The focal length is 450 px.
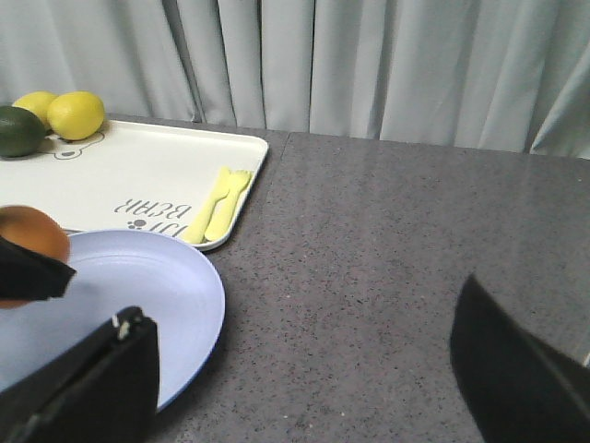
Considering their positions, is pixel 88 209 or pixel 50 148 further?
pixel 50 148

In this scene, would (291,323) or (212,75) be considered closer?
(291,323)

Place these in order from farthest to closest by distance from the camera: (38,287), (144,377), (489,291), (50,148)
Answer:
(50,148) > (489,291) > (38,287) > (144,377)

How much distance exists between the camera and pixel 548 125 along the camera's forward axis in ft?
2.216

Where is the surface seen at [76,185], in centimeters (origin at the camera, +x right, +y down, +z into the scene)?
(-27.1, -3.2, 57.4)

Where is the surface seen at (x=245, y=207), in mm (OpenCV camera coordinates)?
(-57, -4, 552)

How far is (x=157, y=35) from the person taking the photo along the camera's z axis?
67.2 cm

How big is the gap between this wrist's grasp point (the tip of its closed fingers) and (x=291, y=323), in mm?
297

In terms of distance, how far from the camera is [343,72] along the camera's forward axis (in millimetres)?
657

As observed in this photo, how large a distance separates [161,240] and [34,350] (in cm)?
13.9

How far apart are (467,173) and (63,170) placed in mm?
550

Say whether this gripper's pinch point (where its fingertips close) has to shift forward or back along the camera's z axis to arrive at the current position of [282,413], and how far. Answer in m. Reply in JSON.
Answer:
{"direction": "forward", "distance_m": 0.218}

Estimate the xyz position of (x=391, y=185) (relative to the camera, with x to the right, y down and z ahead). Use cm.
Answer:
(13.3, -3.4, 60.8)

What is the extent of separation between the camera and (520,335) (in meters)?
0.091

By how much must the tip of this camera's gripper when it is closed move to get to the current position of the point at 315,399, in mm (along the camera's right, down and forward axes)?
(15, 110, 229)

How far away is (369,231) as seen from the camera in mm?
522

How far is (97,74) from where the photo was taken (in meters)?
0.723

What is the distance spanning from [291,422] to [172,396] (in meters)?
0.087

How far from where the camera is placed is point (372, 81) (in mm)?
658

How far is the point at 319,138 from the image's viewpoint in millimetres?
715

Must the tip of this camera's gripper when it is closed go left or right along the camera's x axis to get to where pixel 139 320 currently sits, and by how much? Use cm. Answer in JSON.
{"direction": "left", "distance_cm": 3.8}

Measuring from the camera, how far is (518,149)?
69.8 cm

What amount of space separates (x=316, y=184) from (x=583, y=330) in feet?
1.087

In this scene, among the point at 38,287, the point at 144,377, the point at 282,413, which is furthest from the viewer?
the point at 282,413

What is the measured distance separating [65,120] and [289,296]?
434 mm

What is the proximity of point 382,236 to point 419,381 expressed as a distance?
0.186 metres

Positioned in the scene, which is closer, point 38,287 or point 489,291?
point 38,287
